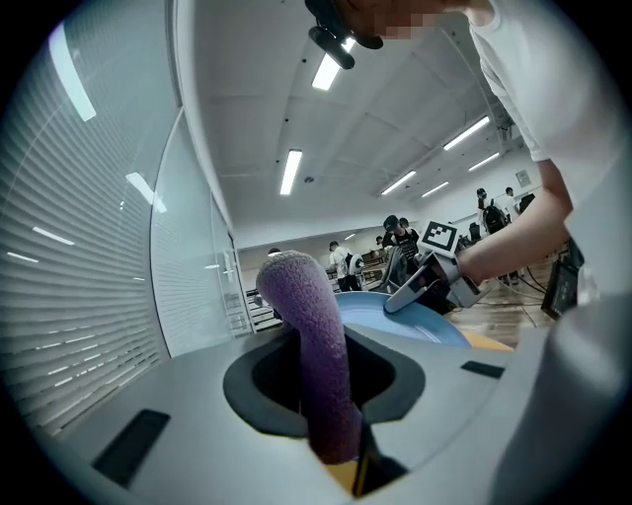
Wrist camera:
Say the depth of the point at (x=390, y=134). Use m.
2.892 m
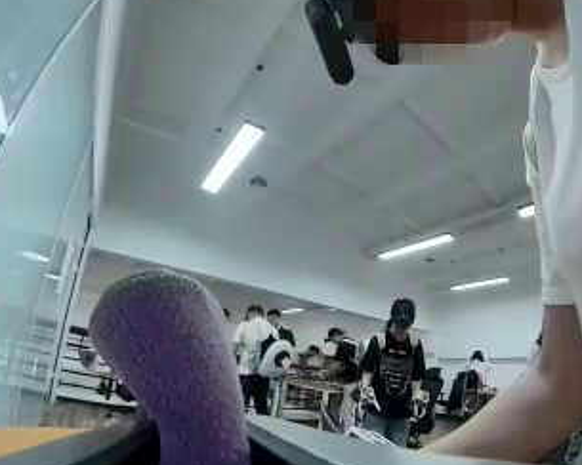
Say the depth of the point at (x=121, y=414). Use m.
2.575 m
